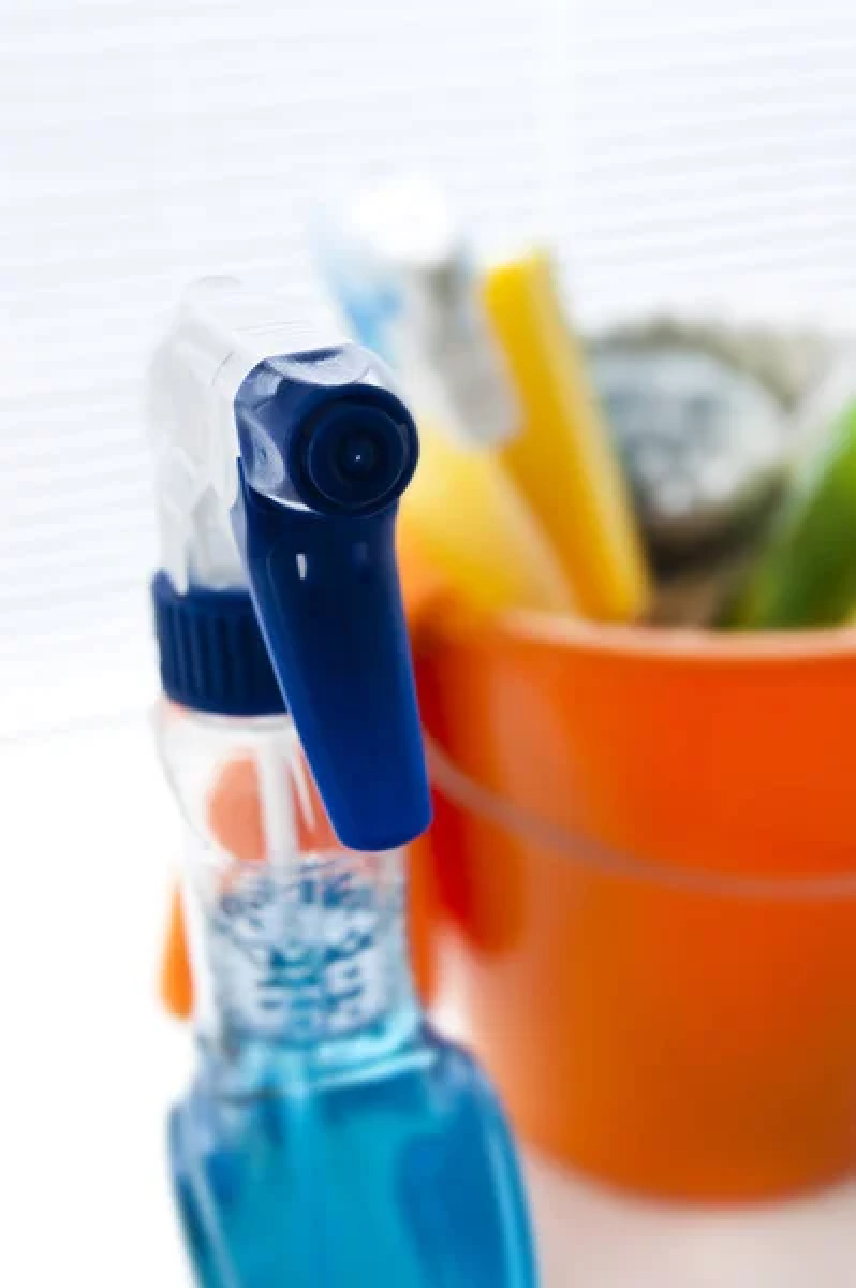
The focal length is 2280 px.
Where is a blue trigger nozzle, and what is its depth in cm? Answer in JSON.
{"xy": [335, 578], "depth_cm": 38.1}
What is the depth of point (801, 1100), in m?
0.513
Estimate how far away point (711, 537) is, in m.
0.558
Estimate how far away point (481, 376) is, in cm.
50.2
